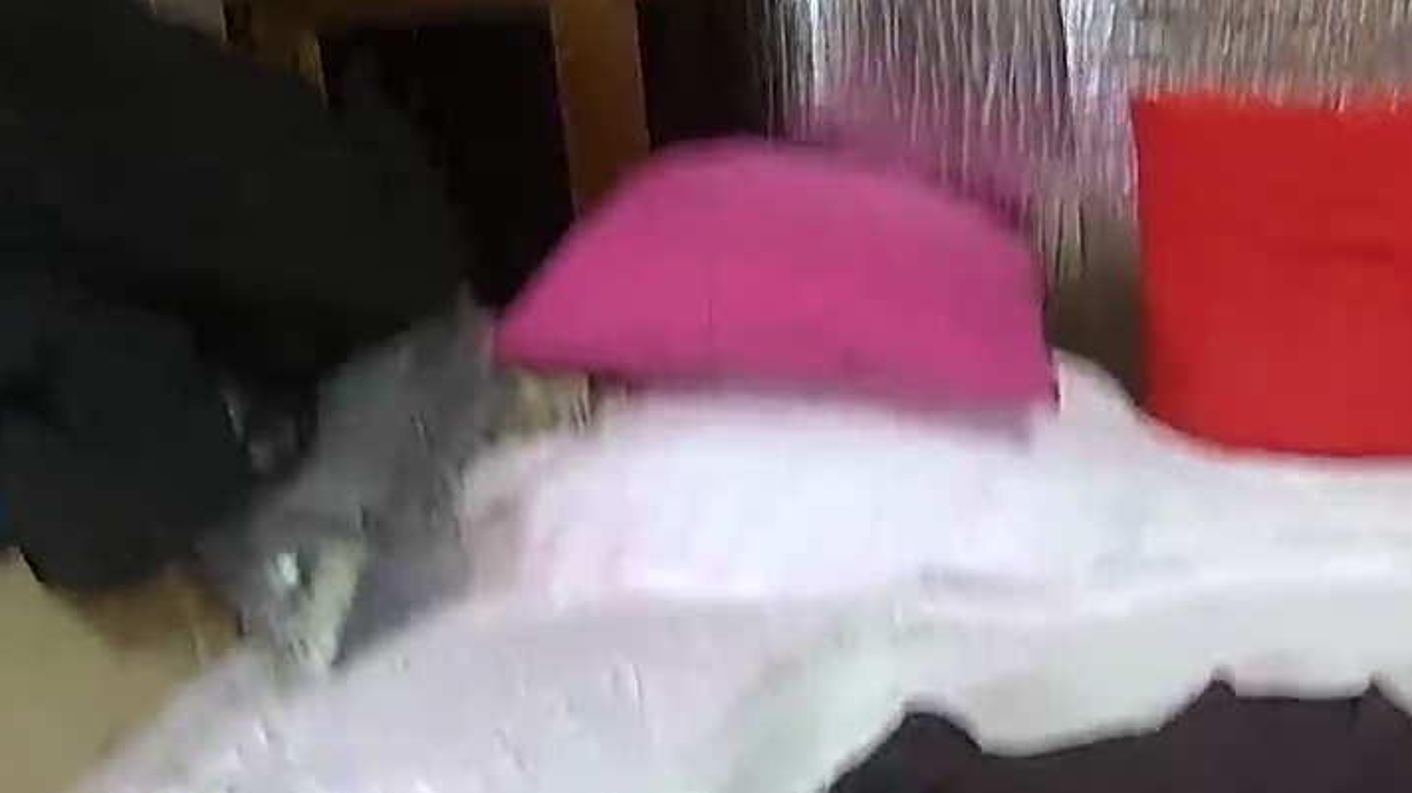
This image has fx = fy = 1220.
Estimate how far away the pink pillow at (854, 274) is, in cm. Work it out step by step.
Actual size ≈ 35.7 cm
Edge pixels: (558, 248), (1038, 291)
Size in pixels = √((1038 - 558)² + (291 - 248)²) = 482 px
Distance from the camera = focal length · actual size / size in pixels = 1220 · 35.7 / 482 = 90.4 cm
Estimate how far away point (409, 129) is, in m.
1.042
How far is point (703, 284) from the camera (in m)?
0.835
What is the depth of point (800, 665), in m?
0.690
